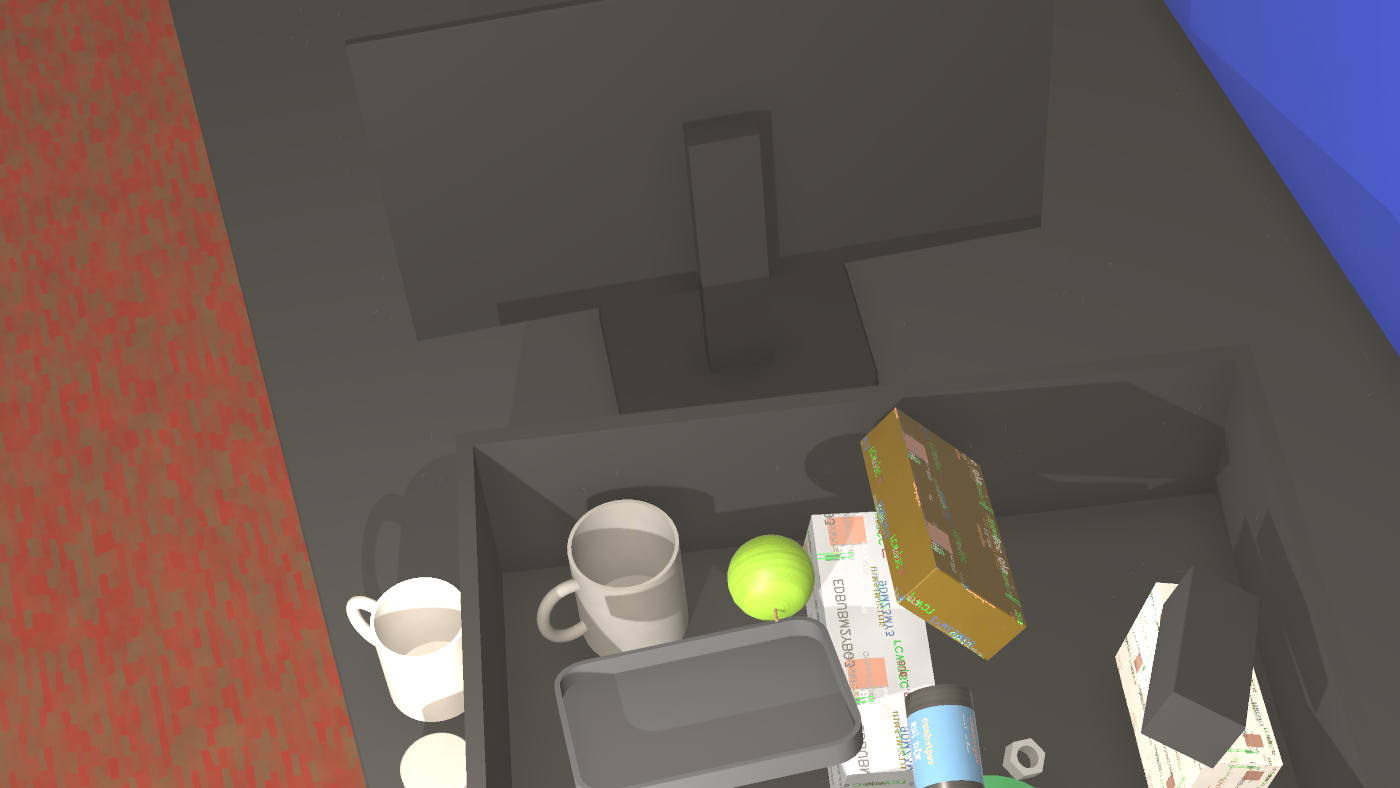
Tell me the distance between the camera and the tray @ (710, 709). The camera is 5.5 feet from the tray @ (710, 709).
Tell me the distance between the camera and the box @ (1202, 667). The camera is 5.3 feet from the box @ (1202, 667).
Tell me the distance between the camera and point (441, 631). The camera is 6.1 feet from point (441, 631).
Tell me the distance between the camera and the nut @ (1032, 754). The camera is 5.7 feet from the nut @ (1032, 754).
Tell me the distance between the camera and point (925, 421). The camera is 6.0 feet from point (925, 421).
